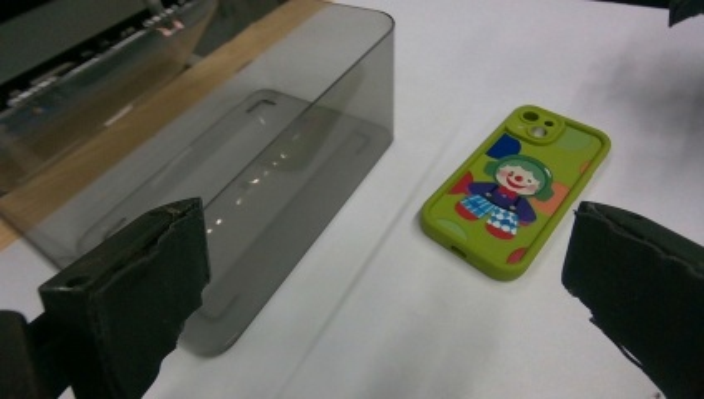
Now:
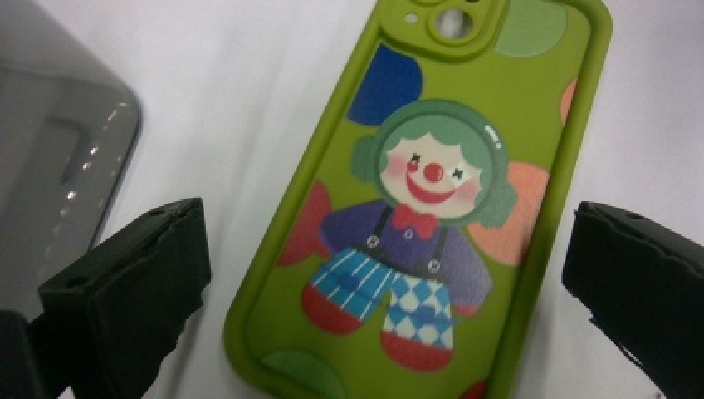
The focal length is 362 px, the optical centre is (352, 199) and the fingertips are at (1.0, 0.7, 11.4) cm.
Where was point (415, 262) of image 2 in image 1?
[504, 204]
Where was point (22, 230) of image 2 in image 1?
[336, 165]
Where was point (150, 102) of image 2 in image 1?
[396, 135]
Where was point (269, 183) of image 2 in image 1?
[443, 173]
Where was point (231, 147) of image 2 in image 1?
[429, 157]
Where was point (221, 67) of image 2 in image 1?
[430, 129]
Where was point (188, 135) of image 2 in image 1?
[411, 149]
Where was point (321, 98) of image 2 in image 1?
[473, 146]
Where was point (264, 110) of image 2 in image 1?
[446, 147]
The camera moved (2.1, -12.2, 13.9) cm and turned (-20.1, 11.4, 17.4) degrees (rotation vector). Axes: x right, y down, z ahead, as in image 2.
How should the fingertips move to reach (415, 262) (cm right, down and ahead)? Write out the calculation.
In image 1: (504, 204)
Lens distortion: small
Corrected for the turn = (504, 204) rotated by (20.1, -11.4, -17.4) degrees = (409, 40)
Parallax in y = 40 - 262 = -222 px
Pixels from centre = 40 - 199 = -159 px
Depth = (focal length · move down - pixels from centre · move ahead) / parallax = (362 · (-12.2) - (-159) · 13.9) / (-222) = (-4416.4 - (-2210.1)) / (-222) = -2206.3 / (-222) = 9.9 cm
Right of the camera = (x - centre x) · depth / focal length = (415 - 352) · 9.9 / 362 = 1.7 cm
Down from the camera = (y - centre y) · depth / focal length = (262 - 199) · 9.9 / 362 = 1.7 cm
From the fingertips = (right, down, depth) - fingertips = (1.7, 1.7, 9.9) - (1.0, 0.7, 11.4) = (0.7, 1.0, -1.5) cm
Would closing now pinch that exact spot? yes
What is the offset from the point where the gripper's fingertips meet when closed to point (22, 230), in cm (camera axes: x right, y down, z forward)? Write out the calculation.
In image 1: (336, 165)
Lens distortion: small
Corrected for the turn = (336, 165) rotated by (20.1, -11.4, -17.4) degrees = (225, 44)
Parallax in x = 225 - 22 = 203 px
Pixels from centre = 225 - 352 = -127 px
Depth = (focal length · move right - pixels from centre · move ahead) / parallax = (362 · 2.1 - (-127) · 13.9) / 203 = (760.2 - (-1765.3)) / 203 = 2525.5 / 203 = 12.4 cm
Right of the camera = (x - centre x) · depth / focal length = (22 - 352) · 12.4 / 362 = -11.3 cm
Down from the camera = (y - centre y) · depth / focal length = (230 - 199) · 12.4 / 362 = 1.1 cm
From the fingertips = (right, down, depth) - fingertips = (-11.3, 1.1, 12.4) - (1.0, 0.7, 11.4) = (-12.3, 0.4, 1.0) cm
Would closing now pinch that exact spot? no
